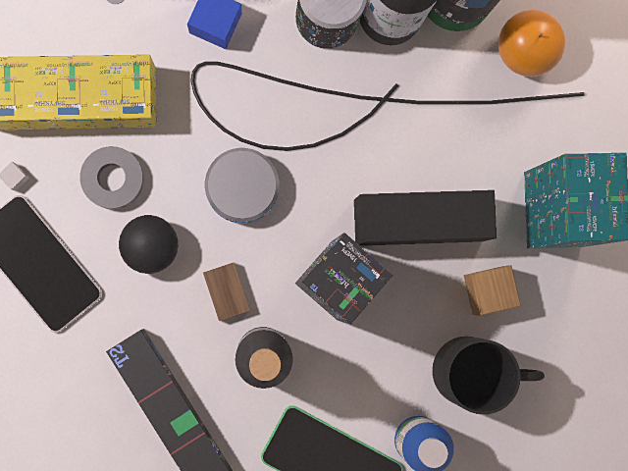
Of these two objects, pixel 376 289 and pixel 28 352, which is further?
pixel 28 352

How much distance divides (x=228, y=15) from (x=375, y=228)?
0.968 feet

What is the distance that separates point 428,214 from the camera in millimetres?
1248

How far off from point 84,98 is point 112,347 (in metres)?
0.279

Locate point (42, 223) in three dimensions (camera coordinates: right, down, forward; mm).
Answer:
(-311, -14, 1297)

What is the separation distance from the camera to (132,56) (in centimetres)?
125.2

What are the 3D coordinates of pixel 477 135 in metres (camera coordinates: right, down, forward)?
(0.194, -0.118, 1.338)

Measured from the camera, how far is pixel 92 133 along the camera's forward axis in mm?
1314

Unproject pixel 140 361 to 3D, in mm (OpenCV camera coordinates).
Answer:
(-194, 141, 1267)

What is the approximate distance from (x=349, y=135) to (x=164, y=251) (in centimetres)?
26.0

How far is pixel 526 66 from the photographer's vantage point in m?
1.290

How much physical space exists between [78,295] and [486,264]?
1.561ft

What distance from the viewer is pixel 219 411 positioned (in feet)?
4.282

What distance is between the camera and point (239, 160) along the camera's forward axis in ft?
4.220

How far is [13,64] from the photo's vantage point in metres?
1.244

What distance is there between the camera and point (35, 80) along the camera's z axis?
1244 mm

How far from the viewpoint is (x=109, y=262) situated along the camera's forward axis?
1307mm

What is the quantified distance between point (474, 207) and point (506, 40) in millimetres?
200

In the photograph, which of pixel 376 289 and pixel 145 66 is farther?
pixel 145 66

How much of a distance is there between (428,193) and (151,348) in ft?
1.162
